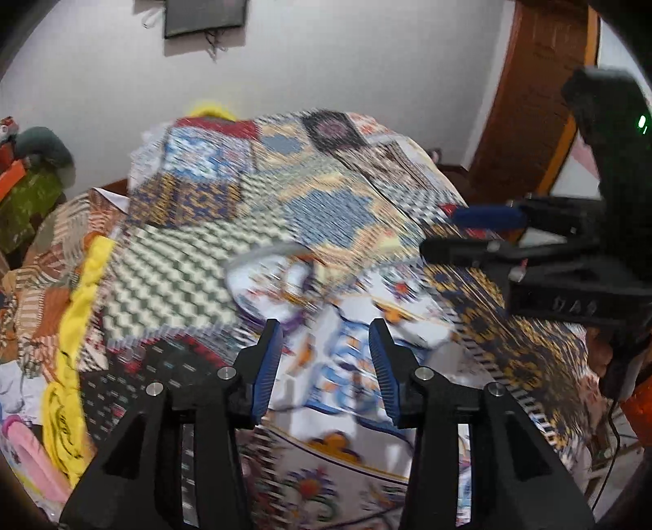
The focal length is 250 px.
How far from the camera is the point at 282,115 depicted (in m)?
0.720

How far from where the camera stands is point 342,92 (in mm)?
1214

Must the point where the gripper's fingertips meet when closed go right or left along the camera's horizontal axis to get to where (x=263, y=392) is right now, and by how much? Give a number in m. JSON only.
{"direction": "left", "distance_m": 0.022}

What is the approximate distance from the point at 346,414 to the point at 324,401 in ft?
0.064

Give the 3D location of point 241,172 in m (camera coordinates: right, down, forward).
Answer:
(-0.180, -0.190, 0.483)

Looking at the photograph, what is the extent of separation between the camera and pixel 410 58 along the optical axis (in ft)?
3.663

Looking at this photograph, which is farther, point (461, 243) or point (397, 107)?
point (397, 107)

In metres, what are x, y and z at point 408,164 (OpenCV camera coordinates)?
(0.215, -0.258, 0.601)

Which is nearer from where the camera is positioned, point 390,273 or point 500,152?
point 390,273

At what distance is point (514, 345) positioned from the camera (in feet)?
0.637

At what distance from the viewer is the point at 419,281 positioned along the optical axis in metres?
0.256

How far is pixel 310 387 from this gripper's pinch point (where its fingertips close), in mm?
85

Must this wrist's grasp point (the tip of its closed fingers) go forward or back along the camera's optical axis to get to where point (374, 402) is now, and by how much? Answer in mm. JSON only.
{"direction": "forward", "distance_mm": 29}

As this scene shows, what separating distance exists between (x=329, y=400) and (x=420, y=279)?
16.1cm

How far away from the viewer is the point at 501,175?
153.9 cm

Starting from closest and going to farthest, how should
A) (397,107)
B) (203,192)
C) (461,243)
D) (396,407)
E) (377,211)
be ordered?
(396,407)
(461,243)
(377,211)
(203,192)
(397,107)

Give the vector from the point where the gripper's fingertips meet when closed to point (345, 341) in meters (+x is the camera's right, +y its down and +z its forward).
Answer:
(0.016, 0.031, 0.074)

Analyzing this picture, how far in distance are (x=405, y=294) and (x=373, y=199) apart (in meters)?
0.178

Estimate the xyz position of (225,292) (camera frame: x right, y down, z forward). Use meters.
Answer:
(-0.115, 0.034, 0.268)

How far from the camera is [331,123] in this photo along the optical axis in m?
0.689

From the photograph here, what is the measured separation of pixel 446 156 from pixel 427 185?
5.563ft

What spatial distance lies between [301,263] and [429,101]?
1788mm

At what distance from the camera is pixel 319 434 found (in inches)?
5.81

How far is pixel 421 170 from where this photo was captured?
0.591 m

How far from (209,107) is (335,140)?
0.857 metres

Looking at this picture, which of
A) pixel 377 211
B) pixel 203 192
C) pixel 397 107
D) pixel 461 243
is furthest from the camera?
pixel 397 107

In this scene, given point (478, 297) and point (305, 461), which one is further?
point (478, 297)
